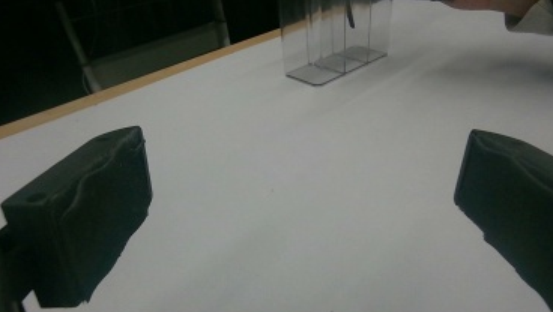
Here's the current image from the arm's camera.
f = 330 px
How much farther off is the spot at 41,68 than the spot at 504,150? Roughly is fine. Spell it out.
one hundred fifty-six centimetres

Am I right that the box near 335,26 is closer to the camera than the spot at 266,150, or not?
no

I'm wondering how far the box near 335,26 is from the spot at 41,68. Roughly is fine. Spell it out.
one hundred eighty-one centimetres

Determine whether the spot at 56,38 is positioned at a distance of less than 300 centimetres from the camera.
yes

Is it the case that the spot at 522,62 lies farther from the camera than the spot at 544,2?
yes

Estimate how far from the lens the spot at 341,72 is. Roughly is fine. Spell it out.
thirty-eight centimetres

Could you tell me how far apart the spot at 266,150 and the spot at 56,38 really are? Roughly is fine. Spell it out.
one hundred sixty-seven centimetres

